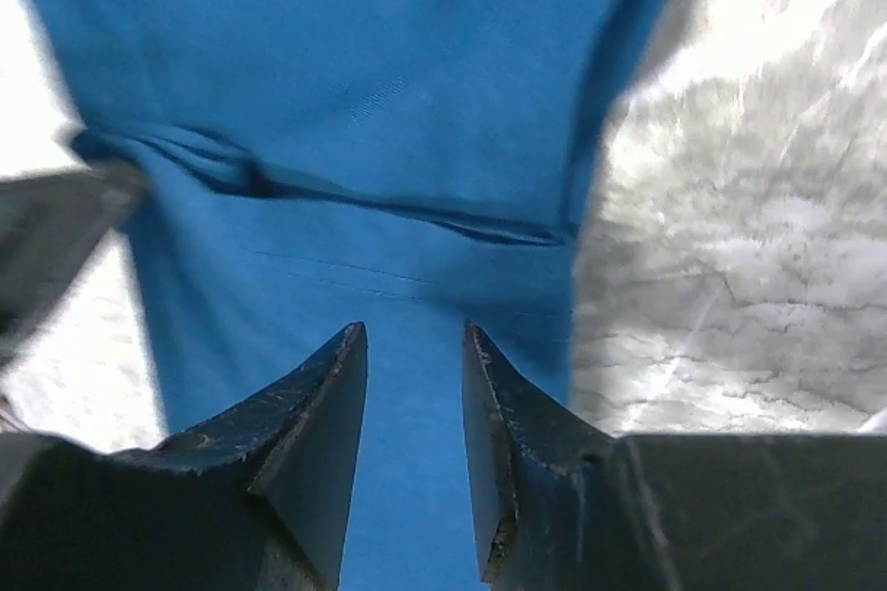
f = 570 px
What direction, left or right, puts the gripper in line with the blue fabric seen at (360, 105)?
left
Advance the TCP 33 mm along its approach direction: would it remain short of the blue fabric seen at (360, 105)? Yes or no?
yes
